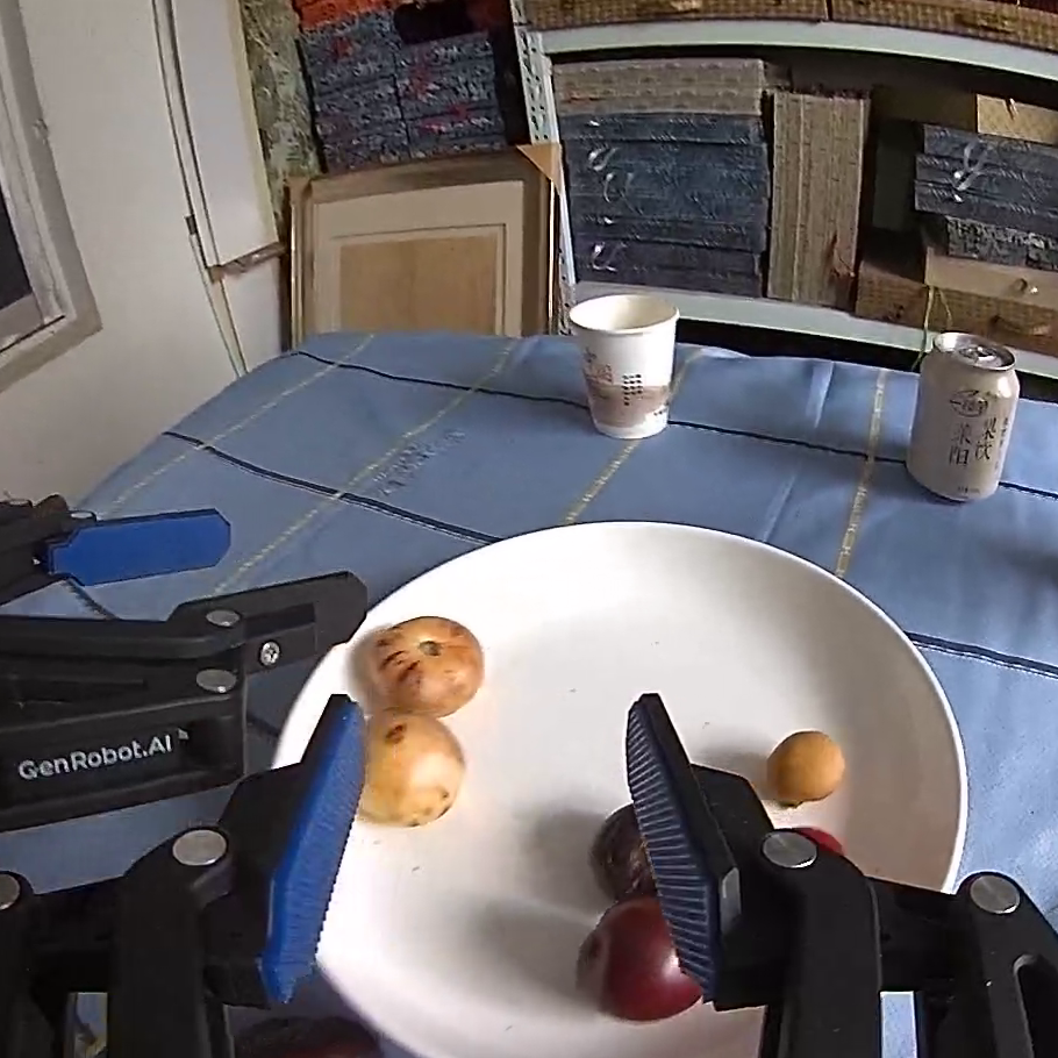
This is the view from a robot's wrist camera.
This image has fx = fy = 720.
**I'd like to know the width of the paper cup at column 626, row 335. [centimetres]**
I'd put it at 5.9 centimetres.

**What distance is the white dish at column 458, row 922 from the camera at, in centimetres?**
That's 22.1 centimetres.

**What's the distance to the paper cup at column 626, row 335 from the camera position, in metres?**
It's roughly 0.431 metres from the lens.

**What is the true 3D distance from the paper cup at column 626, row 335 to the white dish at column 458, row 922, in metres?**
approx 0.345 metres

